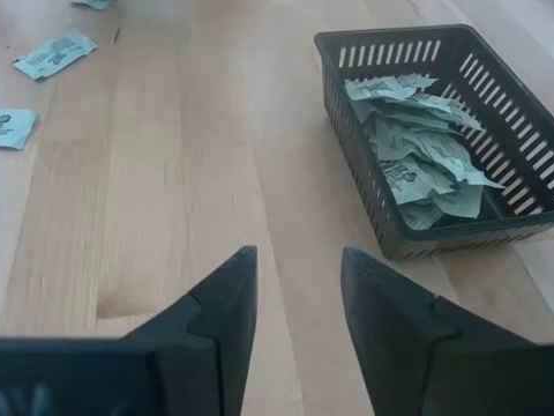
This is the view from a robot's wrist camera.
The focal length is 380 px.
measured distance point <486, 238> to the heaped packets at <421, 150>: 5.9 centimeters
measured distance the black tray at <543, 162> to point <98, 328>: 25.3 centimeters
measured distance point <200, 368> to point <109, 203>: 20.1 centimeters
measured distance point <489, 326> to point <510, 220>: 12.9 centimeters
